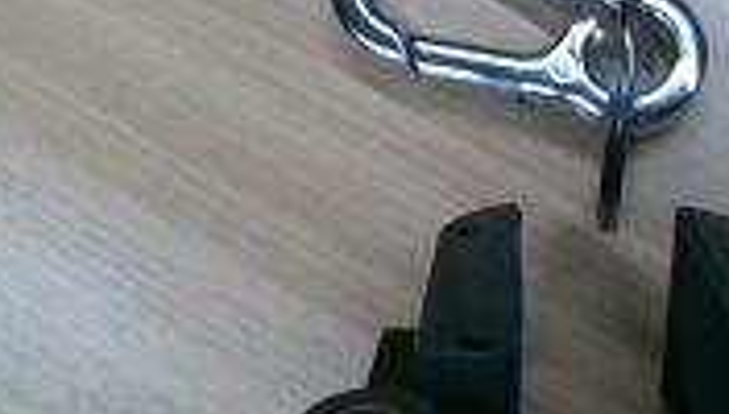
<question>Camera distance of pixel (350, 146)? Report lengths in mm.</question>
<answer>119 mm</answer>
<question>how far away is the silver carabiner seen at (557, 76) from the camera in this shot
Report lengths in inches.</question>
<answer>4.4 in</answer>
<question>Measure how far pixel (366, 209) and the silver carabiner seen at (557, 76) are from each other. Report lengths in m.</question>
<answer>0.029 m</answer>
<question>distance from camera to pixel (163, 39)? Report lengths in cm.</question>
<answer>12.6 cm</answer>
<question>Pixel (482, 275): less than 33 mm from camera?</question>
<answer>nope</answer>
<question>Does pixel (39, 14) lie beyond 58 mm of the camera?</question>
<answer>yep</answer>
